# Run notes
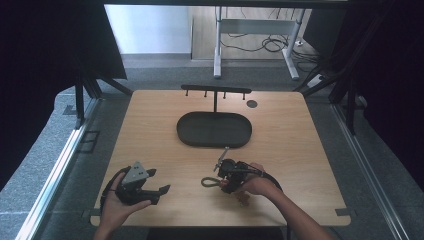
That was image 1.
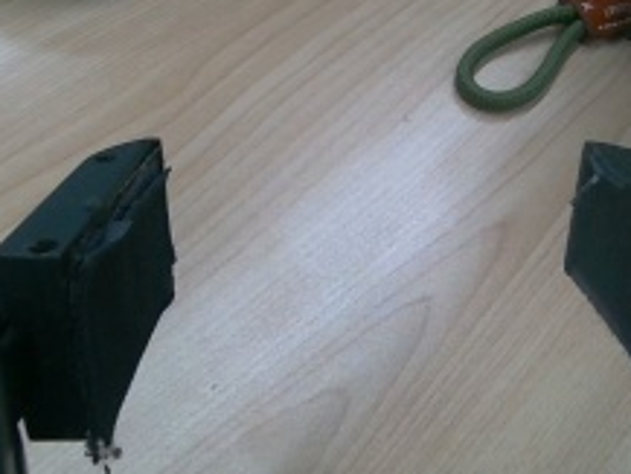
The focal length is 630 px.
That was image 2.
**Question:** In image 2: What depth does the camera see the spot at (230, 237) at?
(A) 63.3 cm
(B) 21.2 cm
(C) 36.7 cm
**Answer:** (B)

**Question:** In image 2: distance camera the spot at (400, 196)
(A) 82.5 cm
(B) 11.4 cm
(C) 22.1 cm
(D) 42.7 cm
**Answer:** (C)

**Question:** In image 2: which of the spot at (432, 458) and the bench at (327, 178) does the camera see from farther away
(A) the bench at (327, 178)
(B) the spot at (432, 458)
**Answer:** (A)

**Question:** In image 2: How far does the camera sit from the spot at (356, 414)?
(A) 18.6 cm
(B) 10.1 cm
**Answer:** (A)

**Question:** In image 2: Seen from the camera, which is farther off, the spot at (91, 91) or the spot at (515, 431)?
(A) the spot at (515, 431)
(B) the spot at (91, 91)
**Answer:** (B)

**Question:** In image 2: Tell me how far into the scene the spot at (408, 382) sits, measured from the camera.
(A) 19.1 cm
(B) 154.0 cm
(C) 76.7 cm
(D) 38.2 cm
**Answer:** (A)

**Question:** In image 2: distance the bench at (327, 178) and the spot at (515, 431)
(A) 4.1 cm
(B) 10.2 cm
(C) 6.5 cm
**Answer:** (B)

